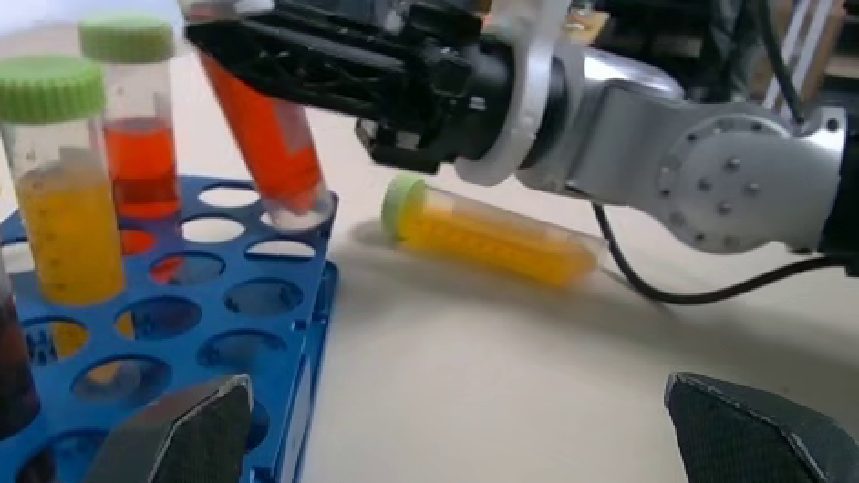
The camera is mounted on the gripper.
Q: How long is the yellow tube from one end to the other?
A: Roughly 11 centimetres.
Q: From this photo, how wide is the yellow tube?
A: It's about 3 centimetres across.
